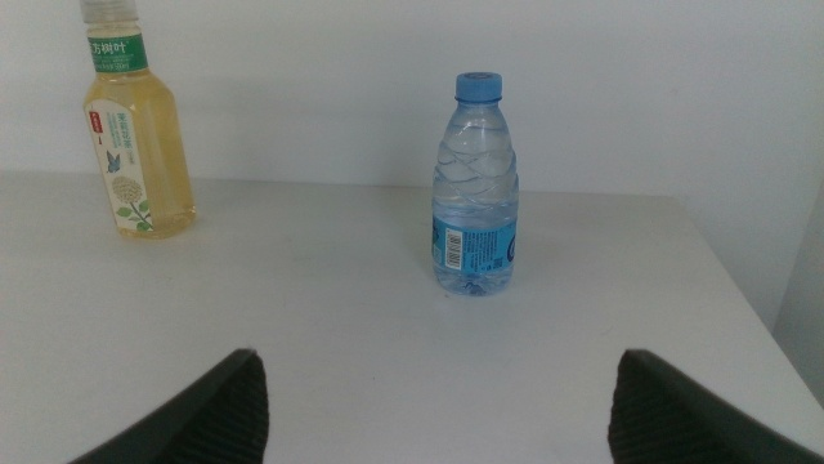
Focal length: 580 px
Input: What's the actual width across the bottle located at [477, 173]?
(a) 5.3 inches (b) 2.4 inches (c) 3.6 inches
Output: b
